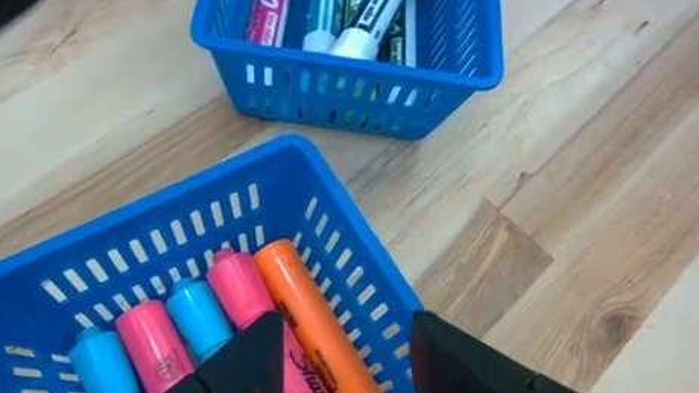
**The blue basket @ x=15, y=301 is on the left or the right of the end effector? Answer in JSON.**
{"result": "left"}

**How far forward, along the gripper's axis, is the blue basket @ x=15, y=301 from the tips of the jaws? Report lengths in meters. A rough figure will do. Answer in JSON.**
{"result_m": 0.03}

